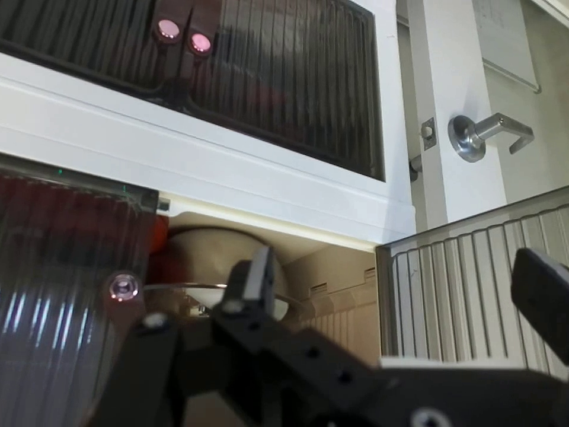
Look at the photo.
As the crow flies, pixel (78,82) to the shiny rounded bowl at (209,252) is 20.0 cm.
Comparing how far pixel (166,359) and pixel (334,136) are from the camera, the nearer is pixel (166,359).
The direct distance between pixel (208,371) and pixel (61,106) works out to 20.1 cm.
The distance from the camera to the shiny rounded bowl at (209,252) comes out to 41.9 cm.
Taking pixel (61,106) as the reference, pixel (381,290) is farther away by 12.0 cm.
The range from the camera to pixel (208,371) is 11.4 cm.
